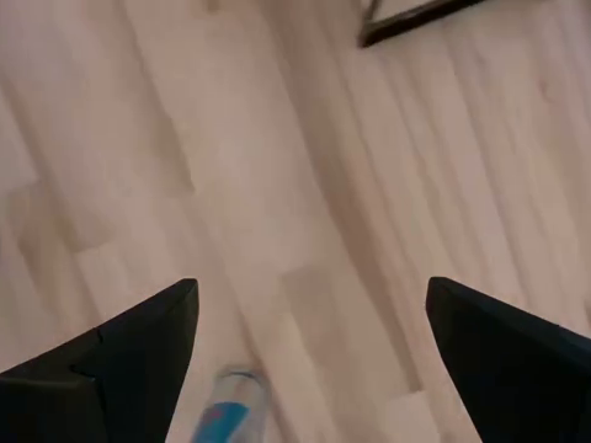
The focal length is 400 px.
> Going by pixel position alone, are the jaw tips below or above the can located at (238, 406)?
above
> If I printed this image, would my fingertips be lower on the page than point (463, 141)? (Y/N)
Y
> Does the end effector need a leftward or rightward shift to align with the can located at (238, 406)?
left
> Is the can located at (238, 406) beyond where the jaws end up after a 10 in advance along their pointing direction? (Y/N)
N
